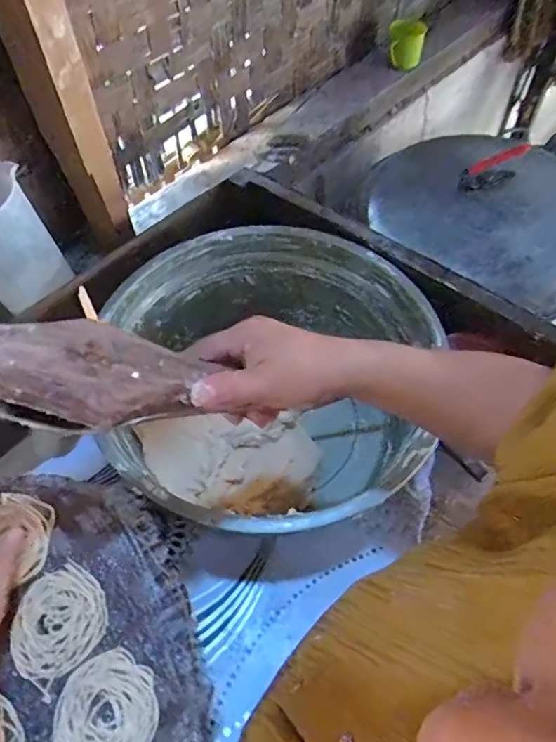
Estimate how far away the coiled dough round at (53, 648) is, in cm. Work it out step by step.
Endpoints: (95, 578), (16, 671)
Physical size ~ 9.6 cm
Size in pixels = sqrt((95 - 16)**2 + (671 - 578)**2) = 122 px
Focal length ~ 530 px
Distance = focal length * physical size / size in pixels = 530 * 9.6 / 122 = 41.7 cm
